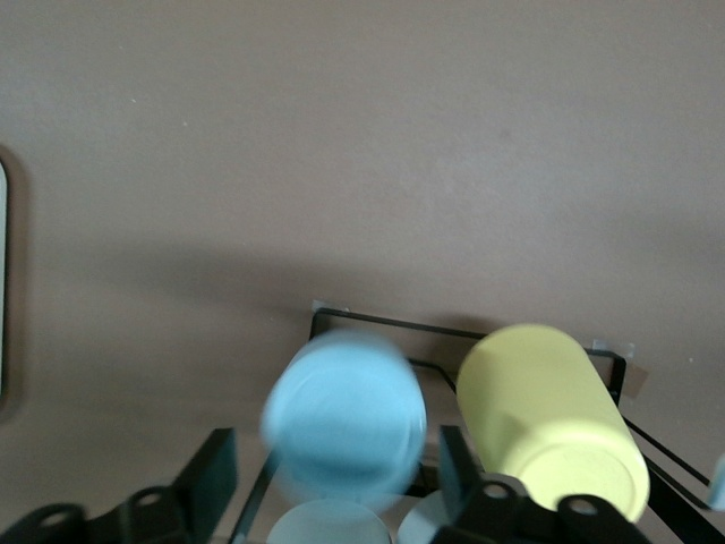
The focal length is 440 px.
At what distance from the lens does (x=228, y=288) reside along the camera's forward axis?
1.069ft

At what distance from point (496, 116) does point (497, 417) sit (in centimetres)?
20.8

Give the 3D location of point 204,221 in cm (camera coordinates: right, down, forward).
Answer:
(-11.8, -4.0, 32.0)

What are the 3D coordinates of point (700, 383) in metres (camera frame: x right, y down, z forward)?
(0.253, 0.081, 0.329)

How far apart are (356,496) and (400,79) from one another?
261 mm

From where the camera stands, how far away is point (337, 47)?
30.2cm

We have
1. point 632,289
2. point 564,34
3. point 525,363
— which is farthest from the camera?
point 632,289

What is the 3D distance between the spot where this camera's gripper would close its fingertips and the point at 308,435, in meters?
0.029

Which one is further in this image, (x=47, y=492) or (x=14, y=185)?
(x=47, y=492)

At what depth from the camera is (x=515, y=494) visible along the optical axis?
0.109 m

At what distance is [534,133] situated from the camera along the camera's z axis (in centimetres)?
30.8

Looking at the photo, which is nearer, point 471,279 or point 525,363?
point 525,363

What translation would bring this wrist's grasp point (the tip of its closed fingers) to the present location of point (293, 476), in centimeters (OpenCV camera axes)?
(-2.1, 2.4, 2.5)

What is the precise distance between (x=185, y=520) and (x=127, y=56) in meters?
0.316

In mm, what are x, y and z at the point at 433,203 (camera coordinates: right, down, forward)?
(48, -53, 315)

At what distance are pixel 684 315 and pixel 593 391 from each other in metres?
0.183

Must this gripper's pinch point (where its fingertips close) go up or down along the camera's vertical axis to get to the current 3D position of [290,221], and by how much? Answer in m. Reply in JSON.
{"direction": "up", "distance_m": 0.102}

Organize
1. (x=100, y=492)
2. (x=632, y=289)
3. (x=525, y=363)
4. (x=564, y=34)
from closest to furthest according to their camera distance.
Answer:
(x=525, y=363)
(x=564, y=34)
(x=632, y=289)
(x=100, y=492)

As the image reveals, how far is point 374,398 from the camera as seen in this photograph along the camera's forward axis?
0.623 feet

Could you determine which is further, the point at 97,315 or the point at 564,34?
the point at 97,315

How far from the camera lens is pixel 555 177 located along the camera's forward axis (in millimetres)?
311

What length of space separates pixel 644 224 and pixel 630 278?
1.55 inches

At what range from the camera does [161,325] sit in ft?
1.085

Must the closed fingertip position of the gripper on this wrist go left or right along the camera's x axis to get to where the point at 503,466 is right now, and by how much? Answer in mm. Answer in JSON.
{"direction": "right", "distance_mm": 68}

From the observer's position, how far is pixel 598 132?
1.006 feet

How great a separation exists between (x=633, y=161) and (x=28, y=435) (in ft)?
1.648

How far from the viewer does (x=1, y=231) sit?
12.57 inches
